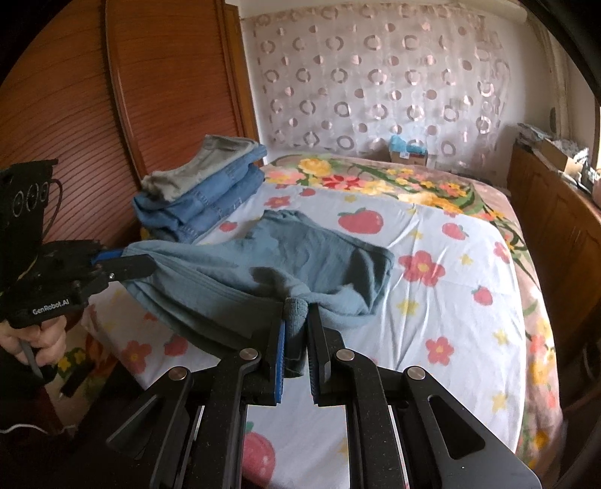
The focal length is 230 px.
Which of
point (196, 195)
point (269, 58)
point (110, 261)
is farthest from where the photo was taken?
point (269, 58)

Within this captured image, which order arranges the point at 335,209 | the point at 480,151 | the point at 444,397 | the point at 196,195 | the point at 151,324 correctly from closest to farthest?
the point at 444,397
the point at 151,324
the point at 196,195
the point at 335,209
the point at 480,151

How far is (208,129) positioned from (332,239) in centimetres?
103.0

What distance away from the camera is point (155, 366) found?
0.209 meters

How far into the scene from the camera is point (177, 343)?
234mm

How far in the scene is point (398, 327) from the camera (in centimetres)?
22.2

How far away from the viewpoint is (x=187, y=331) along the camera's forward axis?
0.152 meters

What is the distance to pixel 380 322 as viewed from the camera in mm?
230

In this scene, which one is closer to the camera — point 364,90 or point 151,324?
point 151,324

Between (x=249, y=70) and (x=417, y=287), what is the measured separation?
7.847 feet

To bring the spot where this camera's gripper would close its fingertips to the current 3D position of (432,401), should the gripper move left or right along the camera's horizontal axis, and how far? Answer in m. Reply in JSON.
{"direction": "right", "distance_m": 0.044}

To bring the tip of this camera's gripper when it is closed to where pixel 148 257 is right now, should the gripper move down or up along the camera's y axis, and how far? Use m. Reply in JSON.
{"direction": "up", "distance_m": 0.029}

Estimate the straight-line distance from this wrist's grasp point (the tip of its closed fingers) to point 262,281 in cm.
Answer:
4.1

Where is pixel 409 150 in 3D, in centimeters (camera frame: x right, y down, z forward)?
(94.4, -80.6, 159.6)

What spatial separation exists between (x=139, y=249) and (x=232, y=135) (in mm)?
1226

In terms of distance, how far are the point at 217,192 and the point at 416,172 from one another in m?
1.184

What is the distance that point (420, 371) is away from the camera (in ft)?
0.212

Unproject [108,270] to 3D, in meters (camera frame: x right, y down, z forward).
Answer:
(-0.144, 0.016, 0.136)

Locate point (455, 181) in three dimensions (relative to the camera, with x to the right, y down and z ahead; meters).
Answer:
(0.914, -0.382, 1.043)

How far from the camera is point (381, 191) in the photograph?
1032mm

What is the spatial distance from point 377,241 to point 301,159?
118.6 cm

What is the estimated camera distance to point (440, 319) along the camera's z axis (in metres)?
0.217

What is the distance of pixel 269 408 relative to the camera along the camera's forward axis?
174mm

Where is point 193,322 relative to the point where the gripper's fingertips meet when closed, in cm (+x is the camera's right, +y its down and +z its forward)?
(-7.3, 1.6, 1.9)

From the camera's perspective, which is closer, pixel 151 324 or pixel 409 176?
pixel 151 324

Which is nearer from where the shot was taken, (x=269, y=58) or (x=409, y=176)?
(x=409, y=176)
